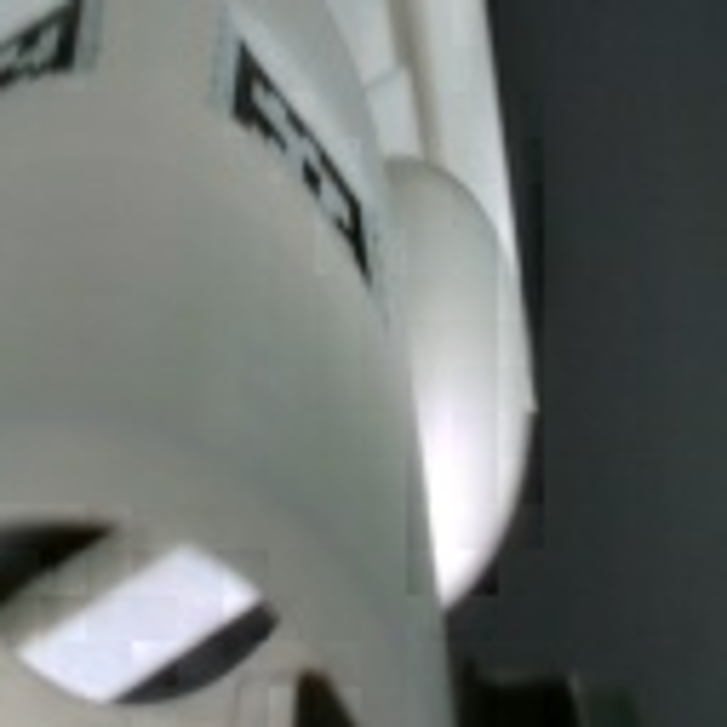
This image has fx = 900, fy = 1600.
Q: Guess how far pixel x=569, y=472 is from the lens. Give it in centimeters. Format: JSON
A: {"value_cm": 36.3}
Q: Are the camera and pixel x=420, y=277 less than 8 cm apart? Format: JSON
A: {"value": false}
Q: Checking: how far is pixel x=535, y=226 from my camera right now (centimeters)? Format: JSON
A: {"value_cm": 34.2}
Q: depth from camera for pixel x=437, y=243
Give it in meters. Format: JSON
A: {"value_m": 0.195}
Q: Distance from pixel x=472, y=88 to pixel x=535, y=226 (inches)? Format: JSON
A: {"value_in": 2.3}
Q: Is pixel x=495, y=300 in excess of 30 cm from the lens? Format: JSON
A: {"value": false}
